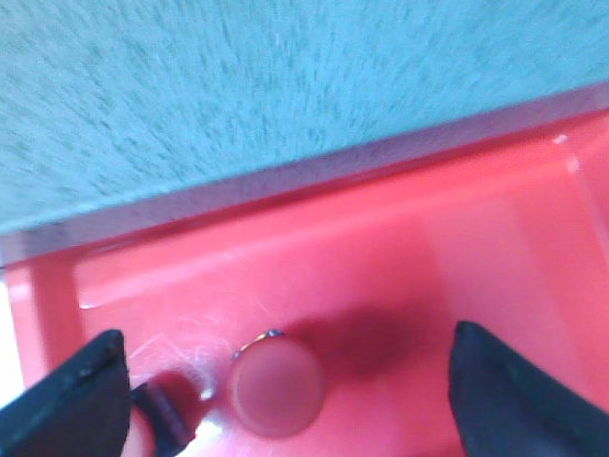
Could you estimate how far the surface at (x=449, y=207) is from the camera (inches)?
12.0 inches
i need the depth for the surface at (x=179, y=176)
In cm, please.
20.4 centimetres
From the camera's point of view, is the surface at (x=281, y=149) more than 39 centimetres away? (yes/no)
no
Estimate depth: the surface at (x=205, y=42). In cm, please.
21.4 centimetres
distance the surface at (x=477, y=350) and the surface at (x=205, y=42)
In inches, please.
6.5 inches
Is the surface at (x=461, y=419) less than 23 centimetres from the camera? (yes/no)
yes
